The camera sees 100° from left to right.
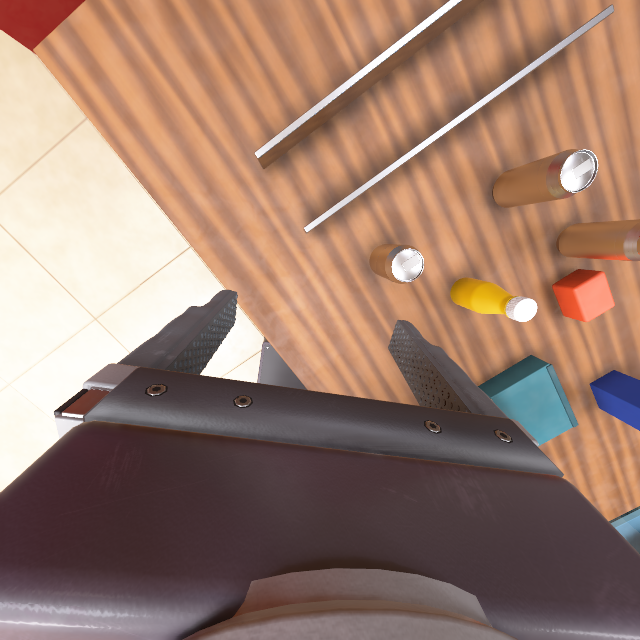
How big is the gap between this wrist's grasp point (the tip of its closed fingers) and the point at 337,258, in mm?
314

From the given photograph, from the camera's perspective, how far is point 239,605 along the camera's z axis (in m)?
0.033

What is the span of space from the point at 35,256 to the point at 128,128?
1.267m

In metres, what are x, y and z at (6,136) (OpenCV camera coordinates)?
(-1.256, -0.735, 1.059)

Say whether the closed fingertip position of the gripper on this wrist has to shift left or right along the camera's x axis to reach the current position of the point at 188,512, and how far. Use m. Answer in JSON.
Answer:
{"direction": "left", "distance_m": 0.018}

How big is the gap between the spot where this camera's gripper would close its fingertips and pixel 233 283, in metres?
0.336

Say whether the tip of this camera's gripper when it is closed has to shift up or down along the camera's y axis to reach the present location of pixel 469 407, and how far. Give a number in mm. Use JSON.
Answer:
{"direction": "down", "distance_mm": 33}

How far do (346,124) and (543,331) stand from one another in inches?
21.73

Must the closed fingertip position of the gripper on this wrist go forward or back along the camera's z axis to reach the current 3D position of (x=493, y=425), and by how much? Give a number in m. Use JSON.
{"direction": "back", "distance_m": 0.109}

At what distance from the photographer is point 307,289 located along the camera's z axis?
490 millimetres

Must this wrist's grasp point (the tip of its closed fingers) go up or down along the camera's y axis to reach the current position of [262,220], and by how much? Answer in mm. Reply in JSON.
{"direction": "up", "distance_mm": 171}

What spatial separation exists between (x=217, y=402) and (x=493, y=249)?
1.874 ft

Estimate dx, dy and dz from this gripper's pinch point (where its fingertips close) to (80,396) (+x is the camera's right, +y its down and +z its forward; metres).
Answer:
(-0.062, 0.020, -0.114)

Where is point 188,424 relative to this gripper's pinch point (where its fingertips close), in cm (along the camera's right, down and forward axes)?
(-2.6, 2.1, -12.9)

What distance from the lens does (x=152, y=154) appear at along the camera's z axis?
41.3cm

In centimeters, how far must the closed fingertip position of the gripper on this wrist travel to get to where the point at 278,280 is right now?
31.3

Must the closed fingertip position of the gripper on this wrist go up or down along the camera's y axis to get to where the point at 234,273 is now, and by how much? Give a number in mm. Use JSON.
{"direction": "up", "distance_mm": 84}

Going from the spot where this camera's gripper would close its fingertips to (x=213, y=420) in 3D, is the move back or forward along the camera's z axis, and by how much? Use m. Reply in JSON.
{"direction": "back", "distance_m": 0.127}

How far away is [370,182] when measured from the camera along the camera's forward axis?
15.36 inches

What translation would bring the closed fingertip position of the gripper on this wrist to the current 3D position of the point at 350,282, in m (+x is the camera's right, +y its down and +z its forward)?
(0.059, -0.071, 0.305)
